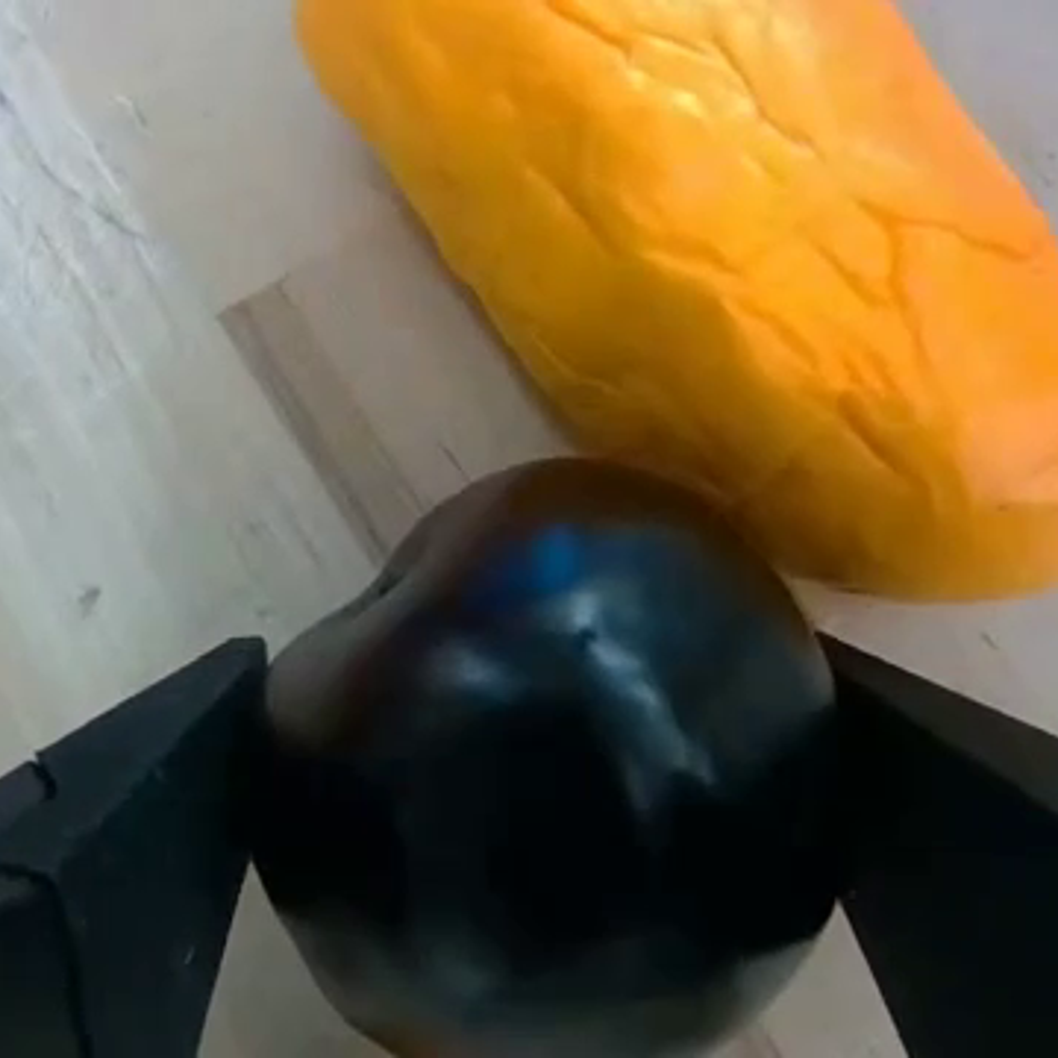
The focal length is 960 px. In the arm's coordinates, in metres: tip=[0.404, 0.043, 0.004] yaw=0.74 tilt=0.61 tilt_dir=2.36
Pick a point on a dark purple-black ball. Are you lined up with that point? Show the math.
Dark purple-black ball: pixel (548, 771)
Where the gripper would land, going straight down: (551, 689)
Error right in the picture ~ -0.002 m
Error up in the picture ~ -0.009 m
Picture right, in the arm's axes = (cos(yaw), sin(yaw)) = (cos(0.74), sin(0.74)) = (0.738, 0.674)
Picture up, in the arm's axes = (-sin(yaw), cos(yaw)) = (-0.674, 0.738)
Move = error right * picture right + error up * picture up = -0.002 * (0.738, 0.674) + (-0.009) * (-0.674, 0.738) = (0.005, -0.008) m
Goal = tip + move = (0.404, 0.043) + (0.005, -0.008) = (0.409, 0.035) m
Distance to move = sqrt(0.005**2 + (-0.008)**2) = 0.009 m
Lined up (within 0.02 m)? 0.009 < 0.02, so yes
